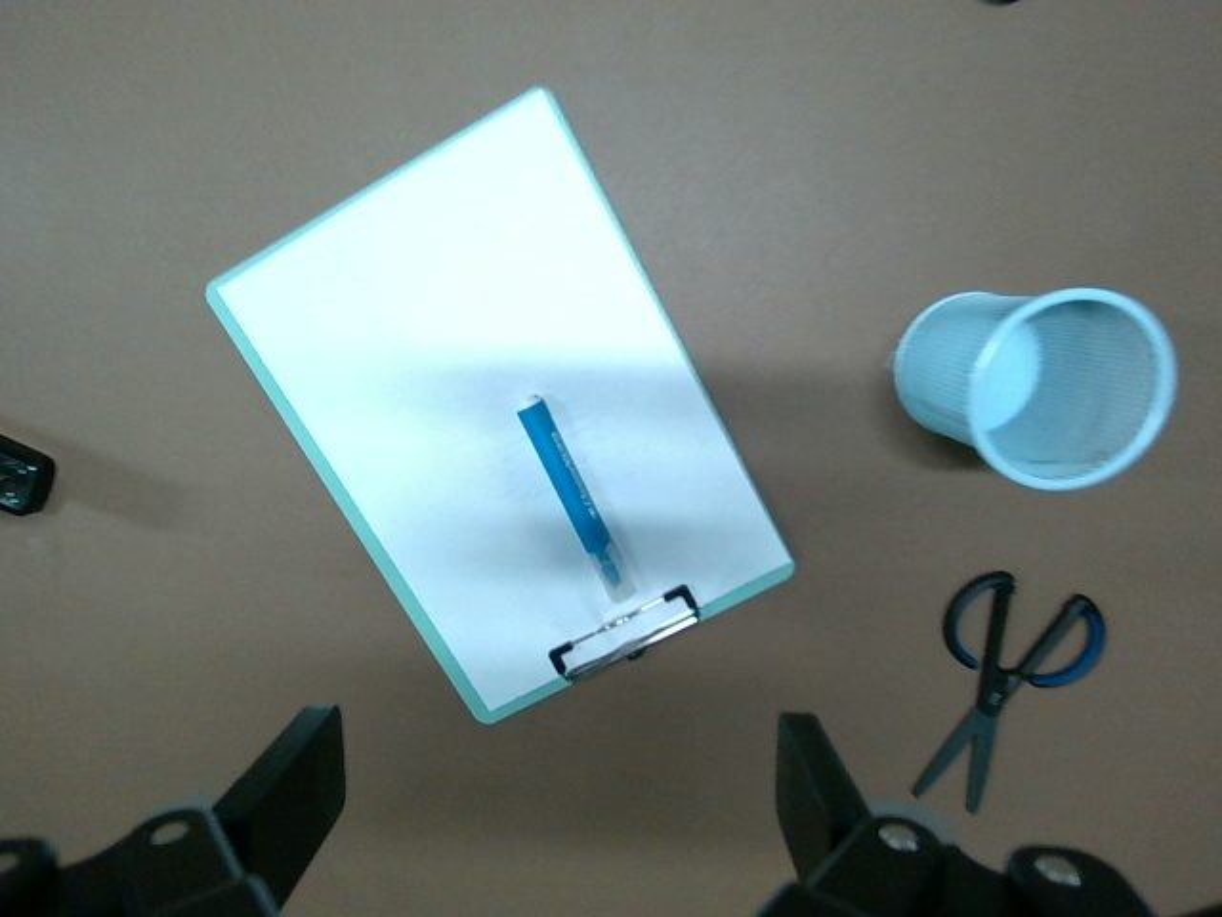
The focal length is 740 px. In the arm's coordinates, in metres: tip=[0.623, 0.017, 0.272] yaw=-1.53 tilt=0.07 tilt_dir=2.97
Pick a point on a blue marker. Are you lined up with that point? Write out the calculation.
Blue marker: at (537, 419)
Going straight down, the gripper lands at: (599, 476)
Error right in the image ≈ -0.034 m
Error up in the image ≈ 0.036 m
Image right, in the arm's axes = (cos(yaw), sin(yaw)) = (cos(-1.53), sin(-1.53)) = (0.041, -0.999)
Image up, in the arm's axes = (-sin(yaw), cos(yaw)) = (0.999, 0.041)
Move = error right × image right + error up × image up = -0.034 × (0.041, -0.999) + 0.036 × (0.999, 0.041) = (0.035, 0.035) m
Goal = tip + move = (0.623, 0.017) + (0.035, 0.035) = (0.658, 0.052) m
Length of the move = √(0.035² + 0.035²) = 0.049 m
Lined up (within 0.02 m)? 0.049 ≥ 0.02, so no
